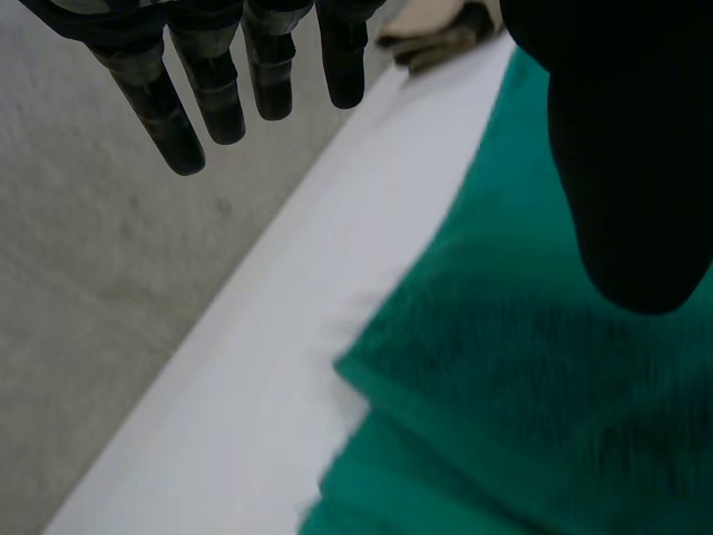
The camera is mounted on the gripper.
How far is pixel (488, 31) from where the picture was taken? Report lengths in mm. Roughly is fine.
451
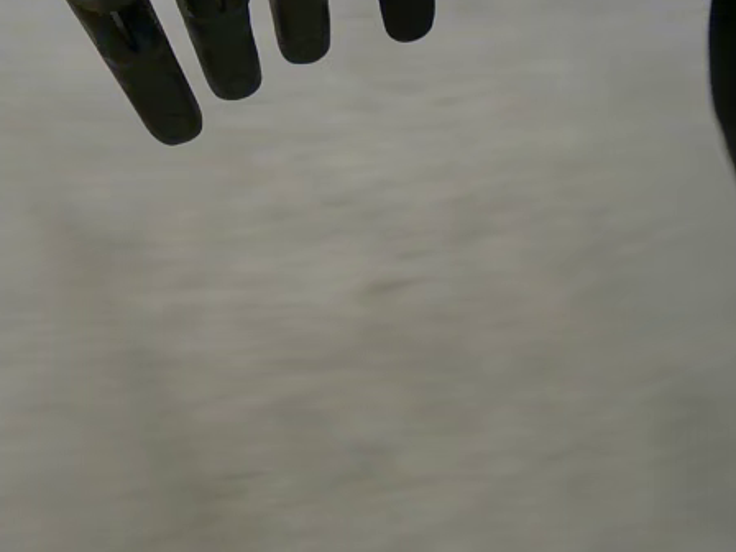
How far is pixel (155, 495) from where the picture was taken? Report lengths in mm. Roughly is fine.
593
